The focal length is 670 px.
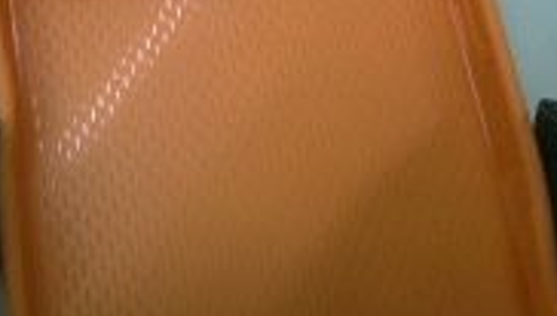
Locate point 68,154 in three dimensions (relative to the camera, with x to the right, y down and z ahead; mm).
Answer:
(-29, 0, 90)

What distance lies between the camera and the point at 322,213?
9.3 cm

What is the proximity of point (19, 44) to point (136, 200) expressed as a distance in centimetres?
2.8

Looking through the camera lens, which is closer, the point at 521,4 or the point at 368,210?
the point at 368,210

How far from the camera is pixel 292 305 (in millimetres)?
90

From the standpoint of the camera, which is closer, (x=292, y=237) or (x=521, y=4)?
(x=292, y=237)

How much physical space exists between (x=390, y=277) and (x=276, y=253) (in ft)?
0.05

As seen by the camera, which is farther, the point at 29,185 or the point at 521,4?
the point at 521,4

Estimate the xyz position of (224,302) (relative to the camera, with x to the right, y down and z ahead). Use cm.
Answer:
(-0.7, 1.9, 9.0)

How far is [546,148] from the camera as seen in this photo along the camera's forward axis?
0.09m

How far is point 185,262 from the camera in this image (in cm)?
9.0

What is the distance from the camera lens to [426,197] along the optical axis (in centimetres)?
9.4

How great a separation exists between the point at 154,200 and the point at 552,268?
5.2 centimetres

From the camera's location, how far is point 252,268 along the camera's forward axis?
3.57 inches

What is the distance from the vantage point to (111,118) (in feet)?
0.30

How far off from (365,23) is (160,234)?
0.139 feet

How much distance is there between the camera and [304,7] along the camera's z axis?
0.10 metres

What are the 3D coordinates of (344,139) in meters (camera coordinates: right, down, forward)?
(0.009, -0.003, 0.095)

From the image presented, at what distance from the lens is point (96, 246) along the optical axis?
8.9 centimetres

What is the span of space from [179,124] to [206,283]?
0.02 metres

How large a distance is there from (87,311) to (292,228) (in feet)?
0.10
